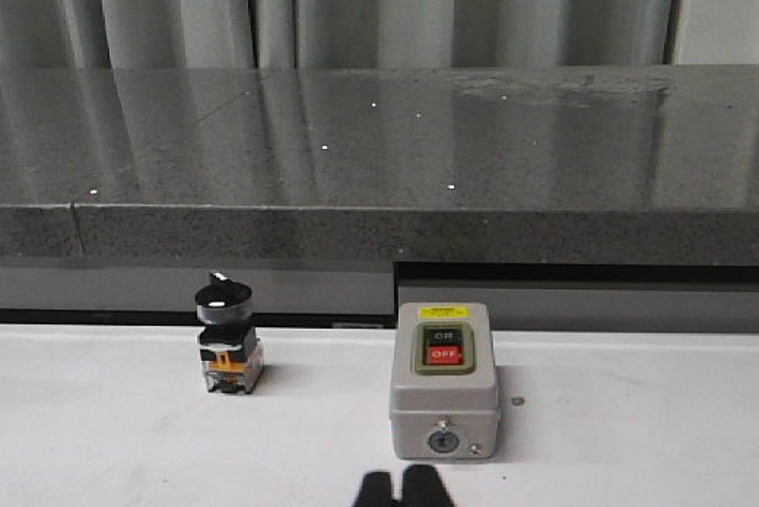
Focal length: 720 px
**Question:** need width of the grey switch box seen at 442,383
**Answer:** around 5 cm

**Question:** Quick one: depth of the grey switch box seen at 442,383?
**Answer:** around 37 cm

